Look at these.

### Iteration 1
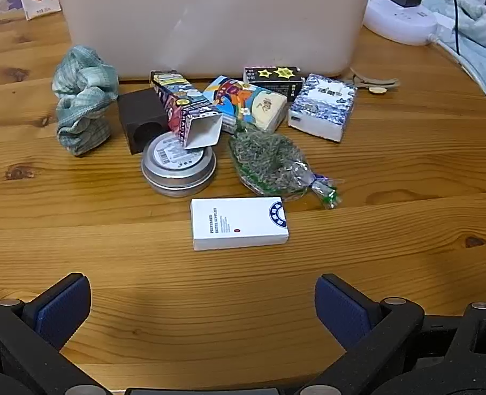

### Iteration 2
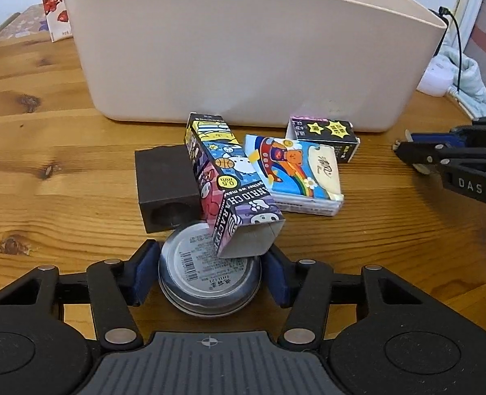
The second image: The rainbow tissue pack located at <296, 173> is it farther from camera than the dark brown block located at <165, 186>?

yes

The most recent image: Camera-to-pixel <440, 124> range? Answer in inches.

About 11.5 inches.

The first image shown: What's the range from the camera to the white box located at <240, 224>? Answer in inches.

I'd estimate 9.6 inches.

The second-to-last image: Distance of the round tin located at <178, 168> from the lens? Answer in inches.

It's roughly 10.4 inches from the lens.

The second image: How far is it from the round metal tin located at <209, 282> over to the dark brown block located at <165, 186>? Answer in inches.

About 2.3 inches.

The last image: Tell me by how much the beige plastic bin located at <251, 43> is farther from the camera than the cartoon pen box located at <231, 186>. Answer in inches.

0.9 inches farther.

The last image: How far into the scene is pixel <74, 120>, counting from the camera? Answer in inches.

The camera is 8.8 inches from pixel <74, 120>.

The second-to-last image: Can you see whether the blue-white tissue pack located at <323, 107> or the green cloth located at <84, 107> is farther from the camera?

The blue-white tissue pack is further.

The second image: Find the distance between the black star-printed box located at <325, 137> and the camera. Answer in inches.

I'd estimate 8.2 inches.

